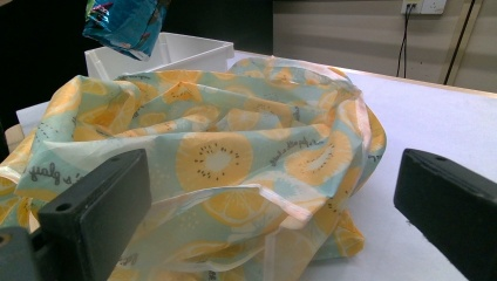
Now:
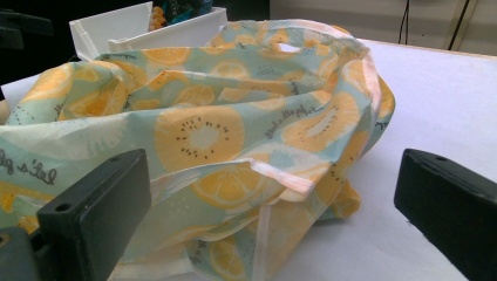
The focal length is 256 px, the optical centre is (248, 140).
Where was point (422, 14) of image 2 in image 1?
[420, 43]
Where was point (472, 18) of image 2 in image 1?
[468, 48]
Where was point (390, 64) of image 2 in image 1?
[390, 99]
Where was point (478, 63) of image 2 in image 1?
[474, 101]
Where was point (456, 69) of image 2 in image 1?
[453, 106]
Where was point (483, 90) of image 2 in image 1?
[479, 128]
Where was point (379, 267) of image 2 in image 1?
out of view
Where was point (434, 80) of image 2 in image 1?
[432, 116]
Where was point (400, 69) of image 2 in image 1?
[399, 104]
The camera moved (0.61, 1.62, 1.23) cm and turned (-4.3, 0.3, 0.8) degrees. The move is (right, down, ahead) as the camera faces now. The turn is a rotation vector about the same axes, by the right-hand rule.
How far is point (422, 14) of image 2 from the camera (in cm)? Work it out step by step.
In image 1: (420, 43)
Lens distortion: small
Corrected for the turn = (420, 43) rotated by (4.3, -0.3, -0.8) degrees = (422, 18)
Parallax in y = 18 - 14 = 4 px, too small to triangulate
Depth by eye ~ 122.5 cm
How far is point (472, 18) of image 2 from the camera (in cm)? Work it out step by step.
In image 1: (468, 48)
Lens distortion: small
Corrected for the turn = (468, 48) rotated by (4.3, -0.3, -0.8) degrees = (471, 23)
Parallax in y = 23 - 18 = 5 px, too small to triangulate
Depth by eye ~ 114.5 cm
